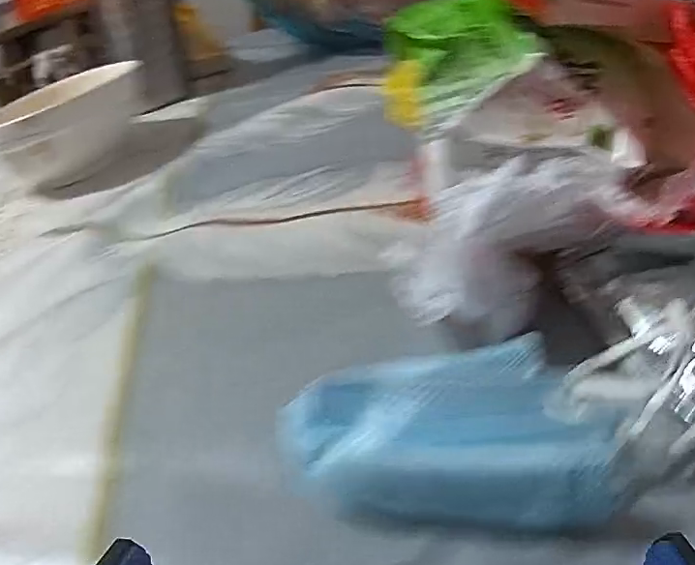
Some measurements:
Behind pixel [435, 384], at a greater camera distance, sits pixel [578, 29], by 3.9 cm.
The distance between the camera and pixel [196, 160] comes out to 34.1 cm.
Of pixel [165, 403] and pixel [154, 25], the more distant from the viewpoint is pixel [154, 25].
The camera's distance to pixel [276, 271] is greater than its distance to pixel [694, 114] by 8.5 cm.
distance from pixel [578, 29] to pixel [165, 403] is roughly 18.4 cm
